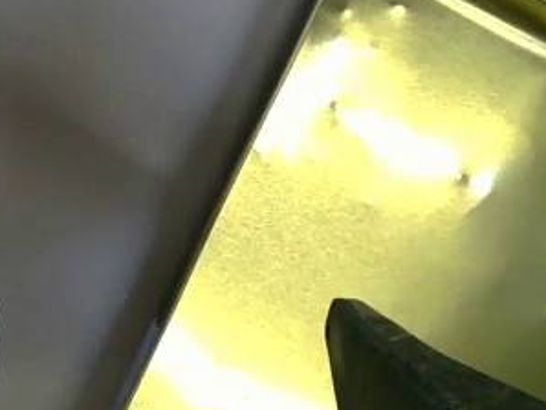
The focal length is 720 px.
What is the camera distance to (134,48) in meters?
0.165

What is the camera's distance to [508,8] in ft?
0.624

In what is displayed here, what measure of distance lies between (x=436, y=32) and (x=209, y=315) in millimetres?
93

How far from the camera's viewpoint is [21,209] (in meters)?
0.167

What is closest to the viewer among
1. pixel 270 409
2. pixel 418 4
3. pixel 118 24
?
pixel 118 24

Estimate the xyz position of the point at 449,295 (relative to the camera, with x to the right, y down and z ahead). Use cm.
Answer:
(5.0, 2.6, 21.2)

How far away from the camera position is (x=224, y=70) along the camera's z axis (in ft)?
0.570

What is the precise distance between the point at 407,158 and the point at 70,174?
0.088 m

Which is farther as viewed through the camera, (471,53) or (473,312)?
(473,312)

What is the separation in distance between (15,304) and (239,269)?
58mm

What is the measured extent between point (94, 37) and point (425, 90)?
0.085m

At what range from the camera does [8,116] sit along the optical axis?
160 millimetres

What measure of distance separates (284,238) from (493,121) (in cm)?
6.4

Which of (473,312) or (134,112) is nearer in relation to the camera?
(134,112)

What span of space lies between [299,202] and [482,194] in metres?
0.053

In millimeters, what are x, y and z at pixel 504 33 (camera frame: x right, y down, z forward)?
(59, -44, 193)

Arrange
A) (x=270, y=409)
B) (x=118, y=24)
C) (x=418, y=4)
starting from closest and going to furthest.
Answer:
1. (x=118, y=24)
2. (x=418, y=4)
3. (x=270, y=409)

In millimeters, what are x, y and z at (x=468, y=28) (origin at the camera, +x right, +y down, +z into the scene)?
(49, -44, 190)

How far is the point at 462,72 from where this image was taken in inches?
7.59

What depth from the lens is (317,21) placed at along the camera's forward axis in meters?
0.177

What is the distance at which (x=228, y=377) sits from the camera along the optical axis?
0.649 ft

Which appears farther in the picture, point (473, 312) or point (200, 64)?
point (473, 312)

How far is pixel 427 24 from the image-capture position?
0.186m
